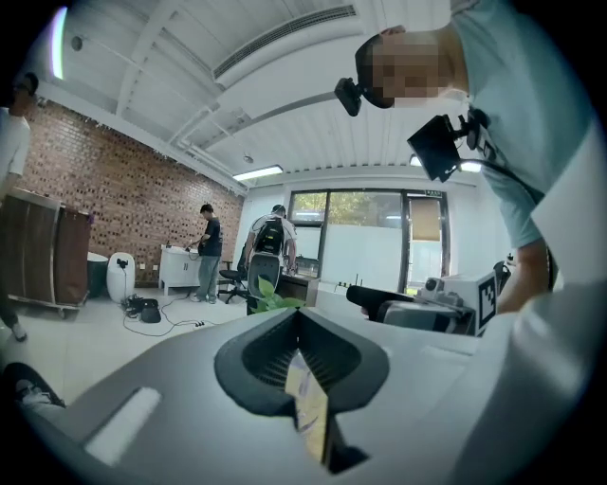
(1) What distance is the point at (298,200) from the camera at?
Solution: Close to 3629 millimeters.
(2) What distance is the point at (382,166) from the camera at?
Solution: Close to 2459 millimeters.
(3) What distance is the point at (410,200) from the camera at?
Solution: Close to 2576 millimeters.
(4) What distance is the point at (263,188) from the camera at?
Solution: Close to 3848 millimeters.
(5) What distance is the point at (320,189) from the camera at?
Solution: Close to 3429 millimeters.
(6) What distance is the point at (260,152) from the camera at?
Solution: Close to 2617 millimeters.
